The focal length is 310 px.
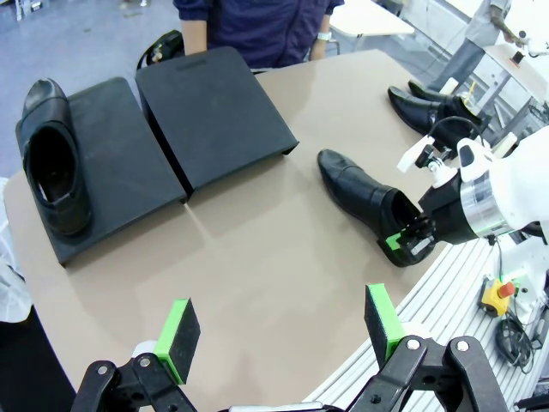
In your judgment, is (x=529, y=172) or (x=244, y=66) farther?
(x=244, y=66)

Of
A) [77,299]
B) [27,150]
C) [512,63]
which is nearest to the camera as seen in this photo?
[27,150]

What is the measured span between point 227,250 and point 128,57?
87.41 inches

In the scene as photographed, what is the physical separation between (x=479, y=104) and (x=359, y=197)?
6.861ft

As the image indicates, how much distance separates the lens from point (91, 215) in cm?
37.9

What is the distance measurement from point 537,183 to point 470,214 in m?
0.10

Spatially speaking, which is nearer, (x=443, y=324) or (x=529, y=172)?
(x=529, y=172)

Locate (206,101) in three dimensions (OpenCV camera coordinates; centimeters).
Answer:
(-12.1, -18.8, 50.3)

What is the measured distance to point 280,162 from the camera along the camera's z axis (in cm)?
59.7

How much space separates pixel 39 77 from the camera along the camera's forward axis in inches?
66.59

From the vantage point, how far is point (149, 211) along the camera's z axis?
41.5 cm

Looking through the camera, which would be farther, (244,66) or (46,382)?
(46,382)

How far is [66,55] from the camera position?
6.095 ft

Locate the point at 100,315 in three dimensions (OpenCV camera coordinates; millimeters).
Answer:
(-253, 149, 381)

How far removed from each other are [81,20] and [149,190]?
2995 millimetres

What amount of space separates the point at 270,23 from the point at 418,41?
144.39 inches

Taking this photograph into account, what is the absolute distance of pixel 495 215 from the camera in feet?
0.95

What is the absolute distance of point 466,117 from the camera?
672 mm

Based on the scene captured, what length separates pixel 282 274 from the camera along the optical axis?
0.48m

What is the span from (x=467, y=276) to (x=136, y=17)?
312.7cm

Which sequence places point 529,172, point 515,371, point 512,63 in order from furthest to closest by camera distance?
point 512,63
point 515,371
point 529,172

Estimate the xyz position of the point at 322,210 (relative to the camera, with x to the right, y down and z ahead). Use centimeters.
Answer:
(8.3, -0.1, 56.4)

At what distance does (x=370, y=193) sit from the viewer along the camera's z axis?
51.5 centimetres
